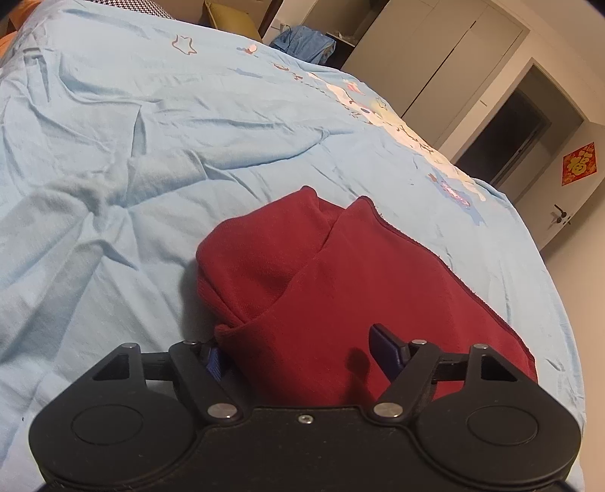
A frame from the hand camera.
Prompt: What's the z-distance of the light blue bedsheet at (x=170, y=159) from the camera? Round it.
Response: 18 cm

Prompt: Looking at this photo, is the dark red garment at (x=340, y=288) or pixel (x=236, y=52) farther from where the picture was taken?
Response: Pixel (x=236, y=52)

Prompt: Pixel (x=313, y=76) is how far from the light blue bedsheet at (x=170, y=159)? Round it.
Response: 112 cm

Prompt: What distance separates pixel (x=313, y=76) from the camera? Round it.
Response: 104 cm

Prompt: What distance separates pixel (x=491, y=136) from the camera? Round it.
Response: 319 cm

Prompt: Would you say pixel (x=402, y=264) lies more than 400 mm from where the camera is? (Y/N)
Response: N

